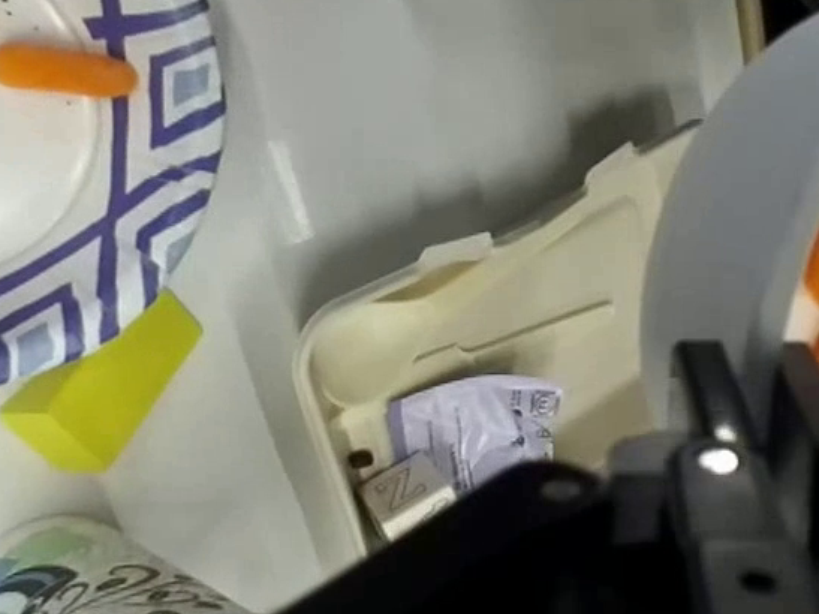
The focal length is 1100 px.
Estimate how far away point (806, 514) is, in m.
0.141
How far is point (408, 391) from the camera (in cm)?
44.2
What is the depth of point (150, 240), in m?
0.329
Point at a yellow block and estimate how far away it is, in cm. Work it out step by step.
Location: (75, 412)
Opposite edges: (39, 451), (189, 313)
Span in pixels = √((189 − 39)² + (451 − 313)²) = 204 px
Real span ≈ 6.4 cm
Distance = focal length × real span / span in pixels = 1100 × 6.4 / 204 = 34.5 cm
